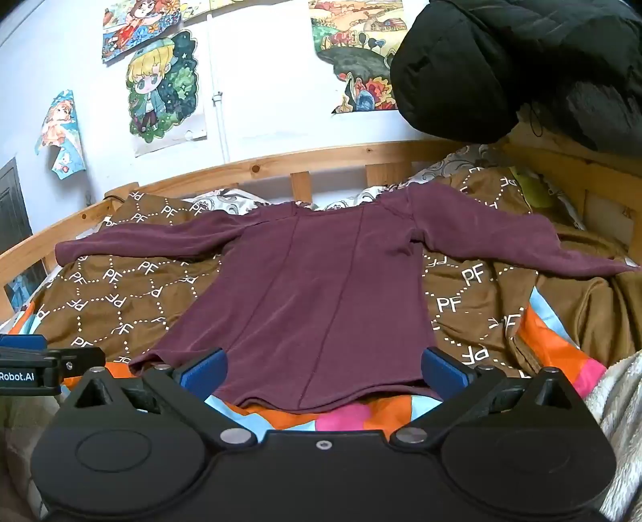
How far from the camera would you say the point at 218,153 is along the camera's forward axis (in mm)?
764

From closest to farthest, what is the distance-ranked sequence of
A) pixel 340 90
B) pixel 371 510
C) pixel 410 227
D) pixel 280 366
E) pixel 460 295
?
pixel 371 510
pixel 280 366
pixel 460 295
pixel 410 227
pixel 340 90

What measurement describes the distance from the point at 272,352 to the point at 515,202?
1.478 ft

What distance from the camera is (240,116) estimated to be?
719 millimetres

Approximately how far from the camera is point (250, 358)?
1.150ft

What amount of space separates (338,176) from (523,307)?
58.4 cm

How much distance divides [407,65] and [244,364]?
1.805 ft

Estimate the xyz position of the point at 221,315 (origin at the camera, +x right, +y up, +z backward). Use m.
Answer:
(-0.154, -0.057, -0.428)

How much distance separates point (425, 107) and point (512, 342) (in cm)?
41.6

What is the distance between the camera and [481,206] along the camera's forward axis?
46.4 centimetres

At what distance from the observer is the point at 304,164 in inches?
28.32

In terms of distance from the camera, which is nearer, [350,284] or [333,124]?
[350,284]

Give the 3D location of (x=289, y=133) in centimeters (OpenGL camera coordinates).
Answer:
(-9.5, 38.7, -74.4)

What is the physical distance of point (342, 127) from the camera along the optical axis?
2.412ft

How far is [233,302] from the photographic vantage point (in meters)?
0.453

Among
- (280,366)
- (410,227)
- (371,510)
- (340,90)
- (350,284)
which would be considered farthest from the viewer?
(340,90)

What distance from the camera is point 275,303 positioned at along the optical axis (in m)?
0.444

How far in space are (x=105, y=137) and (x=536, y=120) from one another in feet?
3.852

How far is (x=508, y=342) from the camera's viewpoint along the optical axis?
10.42 inches

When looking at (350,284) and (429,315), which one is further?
(350,284)

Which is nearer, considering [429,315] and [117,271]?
[429,315]

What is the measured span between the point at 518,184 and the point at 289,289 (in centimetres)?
44.4

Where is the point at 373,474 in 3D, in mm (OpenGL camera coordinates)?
(9, -35, -45)
